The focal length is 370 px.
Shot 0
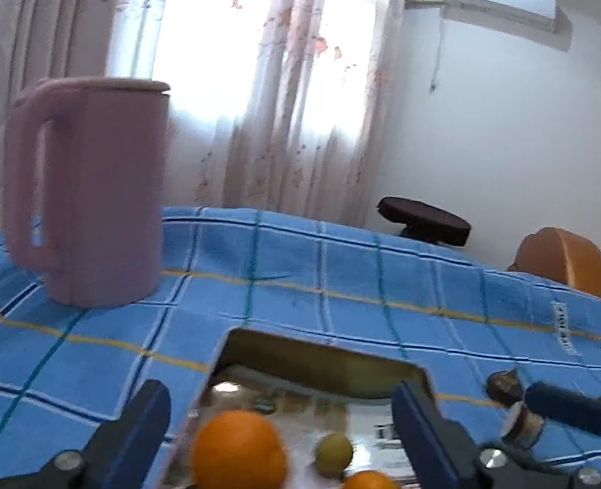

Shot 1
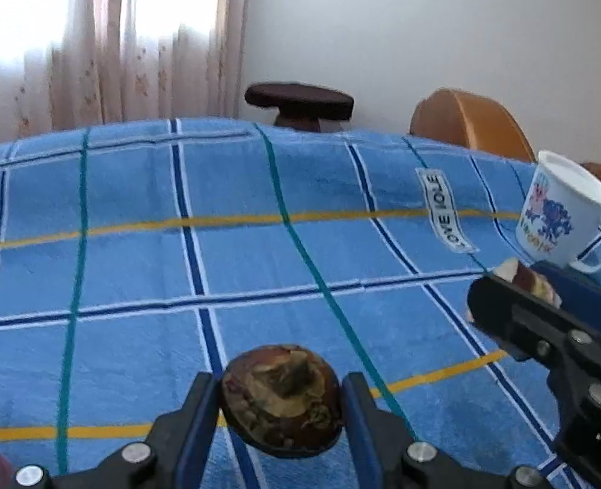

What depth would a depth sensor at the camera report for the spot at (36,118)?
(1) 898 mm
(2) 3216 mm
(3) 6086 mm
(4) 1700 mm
1
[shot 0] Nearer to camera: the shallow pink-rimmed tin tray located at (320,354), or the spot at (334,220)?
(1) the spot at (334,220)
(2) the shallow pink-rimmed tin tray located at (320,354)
2
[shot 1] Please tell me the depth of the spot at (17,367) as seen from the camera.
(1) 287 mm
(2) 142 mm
2
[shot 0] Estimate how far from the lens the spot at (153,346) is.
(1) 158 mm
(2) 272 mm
2
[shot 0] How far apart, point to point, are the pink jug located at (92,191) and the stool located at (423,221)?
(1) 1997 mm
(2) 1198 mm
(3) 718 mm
1
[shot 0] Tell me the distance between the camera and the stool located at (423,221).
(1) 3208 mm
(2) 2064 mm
2
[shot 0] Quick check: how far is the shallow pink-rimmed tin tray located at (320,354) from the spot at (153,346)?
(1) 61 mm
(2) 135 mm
2
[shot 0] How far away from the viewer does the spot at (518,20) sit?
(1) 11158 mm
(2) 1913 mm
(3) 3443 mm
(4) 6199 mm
2
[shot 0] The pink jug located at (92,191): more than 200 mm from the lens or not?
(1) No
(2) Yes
2
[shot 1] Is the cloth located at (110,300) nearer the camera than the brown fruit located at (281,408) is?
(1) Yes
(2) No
2
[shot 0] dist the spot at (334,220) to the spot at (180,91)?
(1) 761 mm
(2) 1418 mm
2
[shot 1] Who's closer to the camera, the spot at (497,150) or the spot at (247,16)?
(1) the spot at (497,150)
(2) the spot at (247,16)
1
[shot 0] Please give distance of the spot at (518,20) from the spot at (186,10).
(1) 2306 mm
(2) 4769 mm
1
